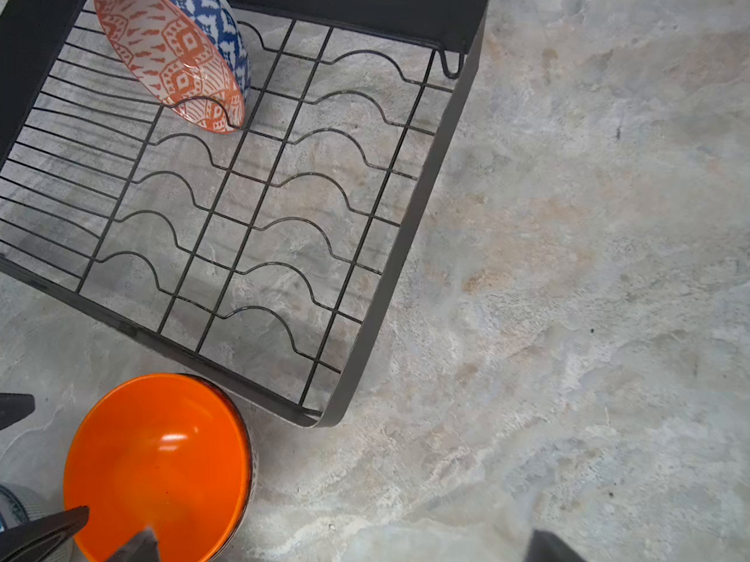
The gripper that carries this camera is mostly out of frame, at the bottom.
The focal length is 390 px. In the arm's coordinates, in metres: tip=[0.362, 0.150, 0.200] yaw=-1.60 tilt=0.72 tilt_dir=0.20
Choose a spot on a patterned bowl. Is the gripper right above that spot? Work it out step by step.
Patterned bowl: pixel (171, 28)
Going straight down, the gripper lands at: (394, 472)
Offset right in the picture ~ -0.165 m
Offset up in the picture ~ 0.326 m
Picture right, in the arm's axes = (cos(yaw), sin(yaw)) = (cos(-1.60), sin(-1.60)) = (-0.029, -1.000)
Picture up, in the arm's axes = (-sin(yaw), cos(yaw)) = (1.000, -0.029)
Move = offset right * picture right + offset up * picture up = -0.165 * (-0.029, -1.000) + 0.326 * (1.000, -0.029) = (0.331, 0.156) m
Target = tip + move = (0.362, 0.150) + (0.331, 0.156) = (0.693, 0.306) m
Distance to move = sqrt(0.331**2 + 0.156**2) = 0.366 m
Lined up (within 0.02 m)? 0.366 >= 0.02, so no
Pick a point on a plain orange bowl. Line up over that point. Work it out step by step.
Plain orange bowl: pixel (159, 467)
Going straight down, the gripper lands at: (394, 472)
Offset right in the picture ~ -0.157 m
Offset up in the picture ~ 0.004 m
Picture right, in the arm's axes = (cos(yaw), sin(yaw)) = (cos(-1.60), sin(-1.60)) = (-0.029, -1.000)
Picture up, in the arm's axes = (-sin(yaw), cos(yaw)) = (1.000, -0.029)
Move = offset right * picture right + offset up * picture up = -0.157 * (-0.029, -1.000) + 0.004 * (1.000, -0.029) = (0.009, 0.157) m
Target = tip + move = (0.362, 0.150) + (0.009, 0.157) = (0.371, 0.307) m
Distance to move = sqrt(0.009**2 + 0.157**2) = 0.157 m
Lined up before the move (within 0.02 m)? 0.157 >= 0.02, so no
